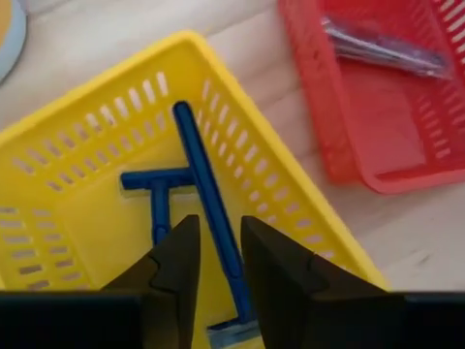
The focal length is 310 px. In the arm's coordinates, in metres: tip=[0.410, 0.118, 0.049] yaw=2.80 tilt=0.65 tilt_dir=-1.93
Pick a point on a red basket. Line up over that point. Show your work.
Red basket: pixel (407, 126)
Going straight down, the gripper lands at: (215, 242)
Error right in the picture ≈ 0.110 m
Error up in the picture ≈ 0.064 m
Picture right, in the arm's axes = (cos(yaw), sin(yaw)) = (cos(2.80), sin(2.80)) = (-0.942, 0.335)
Picture up, in the arm's axes = (-sin(yaw), cos(yaw)) = (-0.335, -0.942)
Move = error right × picture right + error up × picture up = 0.110 × (-0.942, 0.335) + 0.064 × (-0.335, -0.942) = (-0.125, -0.023) m
New position = tip + move = (0.410, 0.118) + (-0.125, -0.023) = (0.285, 0.095) m
Distance to move = √((-0.125)² + (-0.023)²) = 0.127 m
Lined up already (within 0.02 m)? 0.127 ≥ 0.02, so no
